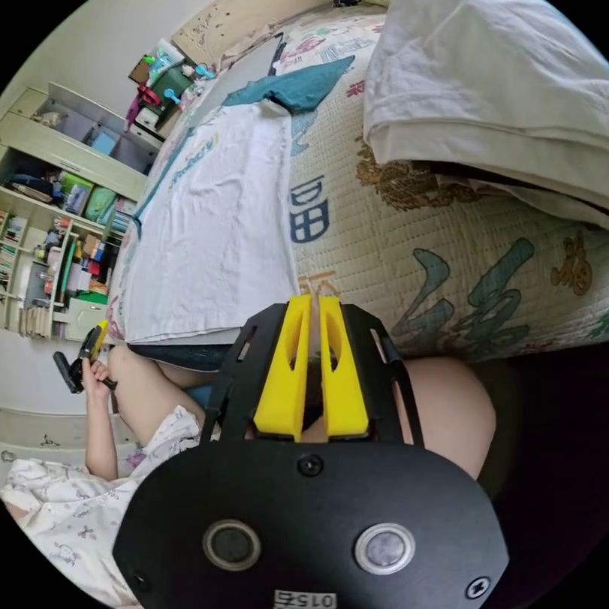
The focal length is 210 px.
From the camera's viewpoint, the farther of the spot at (196,248) and the spot at (239,290) is the spot at (196,248).
In the real scene, the spot at (222,302) and the spot at (239,290) are separated by 3.6 cm, point to point.
Of the spot at (221,393) and the spot at (222,302), the camera is closer to the spot at (221,393).
The distance between the lens and the spot at (375,303) is 21.9 cm.
